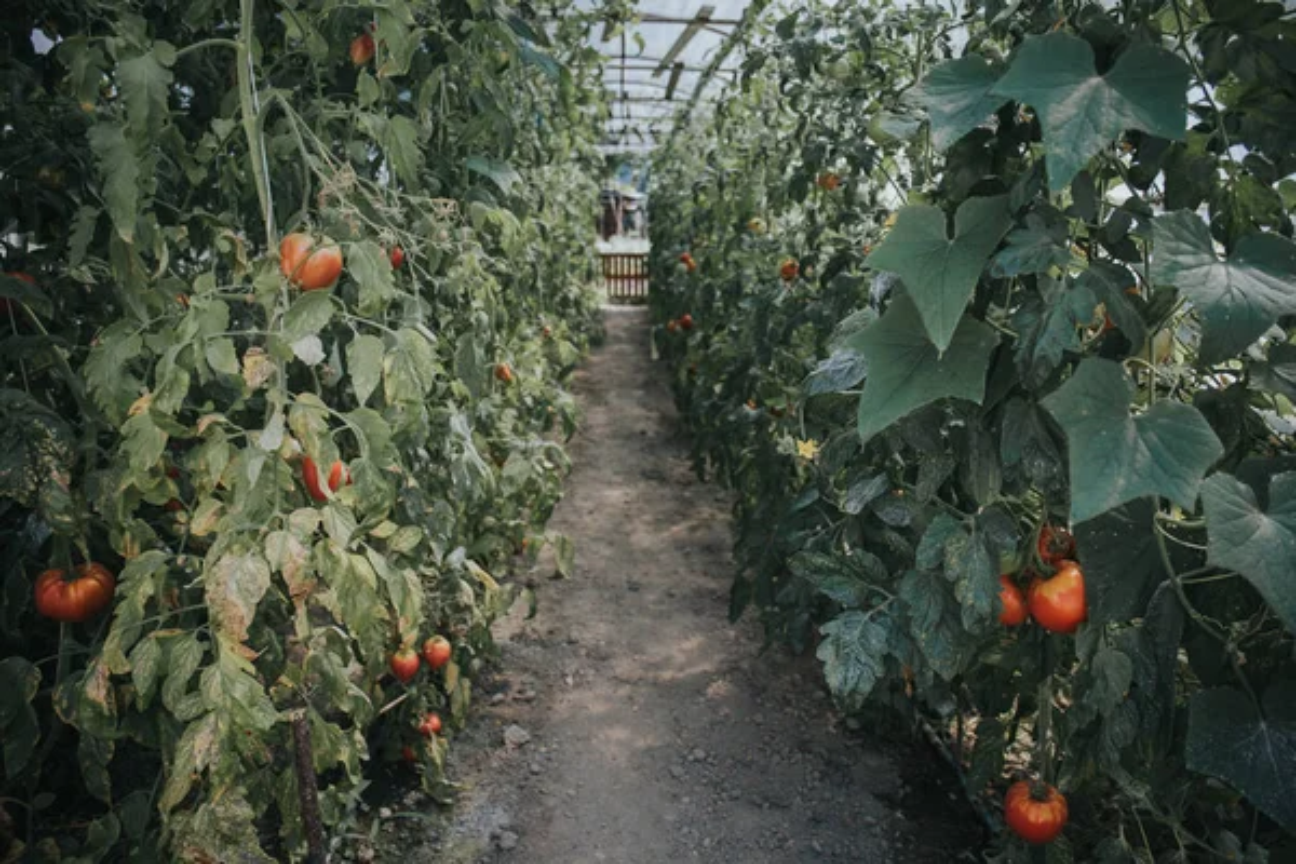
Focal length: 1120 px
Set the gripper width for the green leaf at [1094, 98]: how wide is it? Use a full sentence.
The green leaf at [1094, 98] is approximately 15.4 centimetres in width.

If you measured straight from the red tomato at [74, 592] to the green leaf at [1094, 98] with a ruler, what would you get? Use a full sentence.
The actual distance between the red tomato at [74, 592] and the green leaf at [1094, 98] is close to 118.0 centimetres.

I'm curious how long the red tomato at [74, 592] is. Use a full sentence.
The object referred to as the red tomato at [74, 592] is roughly 9.2 centimetres long.

